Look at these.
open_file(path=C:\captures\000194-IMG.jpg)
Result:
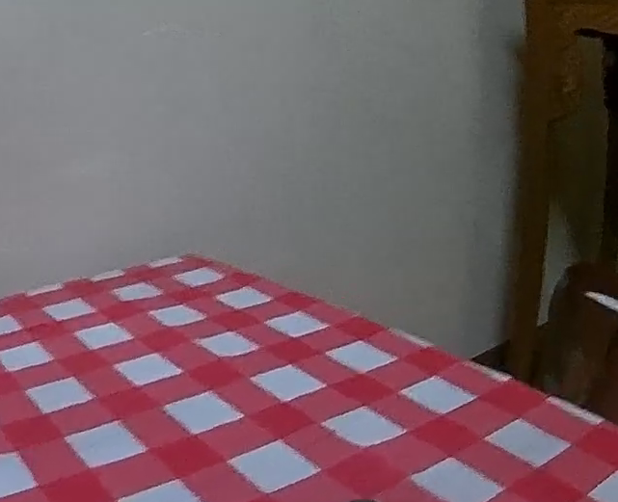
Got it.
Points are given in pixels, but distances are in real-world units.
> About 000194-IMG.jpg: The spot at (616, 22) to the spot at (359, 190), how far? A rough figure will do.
approximately 36 cm
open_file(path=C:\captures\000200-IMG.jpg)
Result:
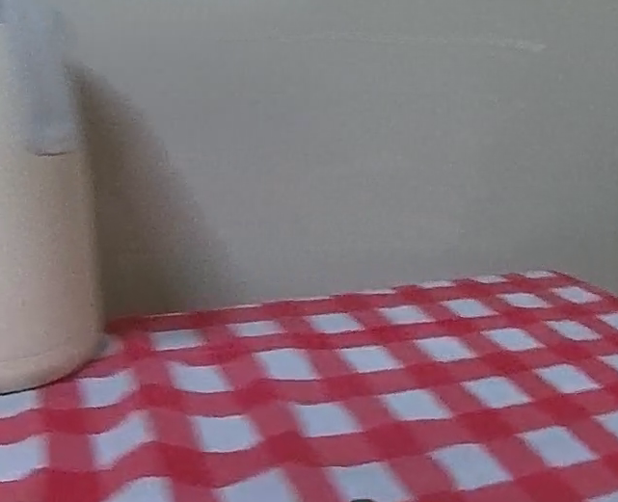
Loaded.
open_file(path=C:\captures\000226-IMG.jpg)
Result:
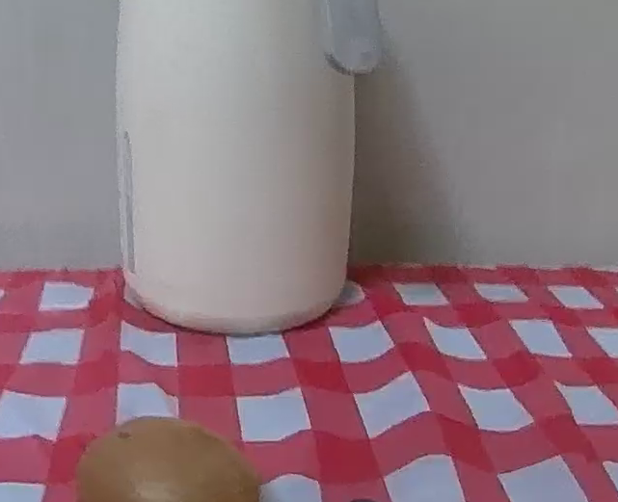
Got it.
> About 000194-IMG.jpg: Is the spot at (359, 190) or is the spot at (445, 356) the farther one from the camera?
the spot at (359, 190)
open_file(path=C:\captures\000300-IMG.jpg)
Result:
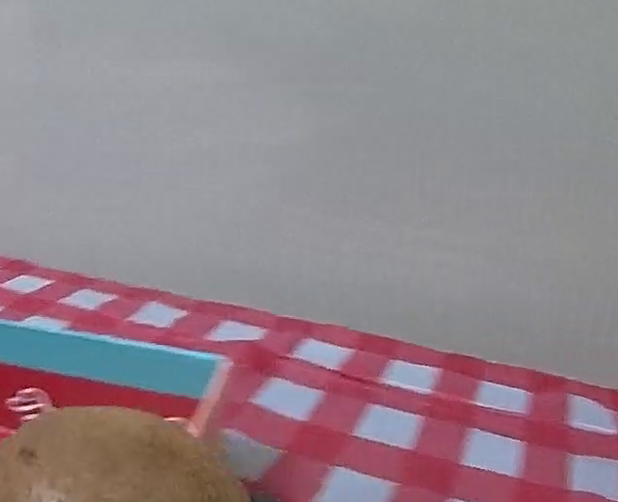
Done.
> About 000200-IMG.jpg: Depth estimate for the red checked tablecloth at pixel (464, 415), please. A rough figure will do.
approximately 37 cm
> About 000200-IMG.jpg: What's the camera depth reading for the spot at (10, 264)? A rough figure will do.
approximately 36 cm
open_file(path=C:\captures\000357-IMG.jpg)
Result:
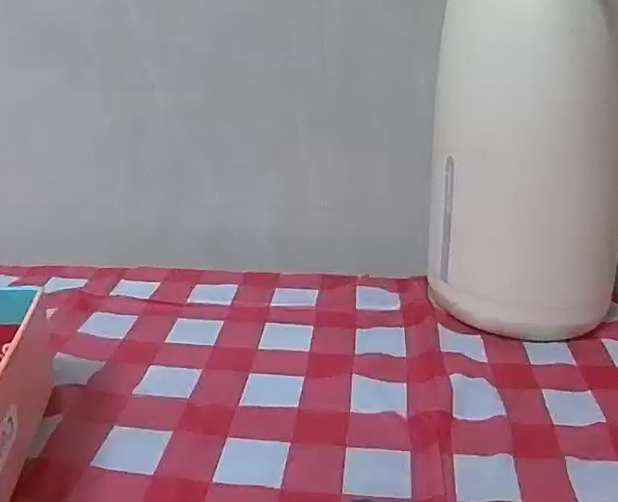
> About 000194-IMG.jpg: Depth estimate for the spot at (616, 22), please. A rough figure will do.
approximately 72 cm
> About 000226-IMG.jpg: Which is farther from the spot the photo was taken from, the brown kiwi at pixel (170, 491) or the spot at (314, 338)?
the spot at (314, 338)
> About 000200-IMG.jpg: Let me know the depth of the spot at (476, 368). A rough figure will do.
approximately 43 cm
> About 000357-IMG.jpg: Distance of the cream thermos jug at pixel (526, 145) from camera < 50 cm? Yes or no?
yes
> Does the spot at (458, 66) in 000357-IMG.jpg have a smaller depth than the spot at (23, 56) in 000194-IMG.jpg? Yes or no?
yes
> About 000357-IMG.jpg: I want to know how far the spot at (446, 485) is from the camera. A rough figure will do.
approximately 29 cm
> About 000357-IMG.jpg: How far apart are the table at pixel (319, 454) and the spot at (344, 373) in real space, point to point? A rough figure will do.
approximately 8 cm
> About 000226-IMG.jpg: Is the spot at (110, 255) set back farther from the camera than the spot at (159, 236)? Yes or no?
yes
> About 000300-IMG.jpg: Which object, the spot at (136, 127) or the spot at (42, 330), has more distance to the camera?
the spot at (136, 127)
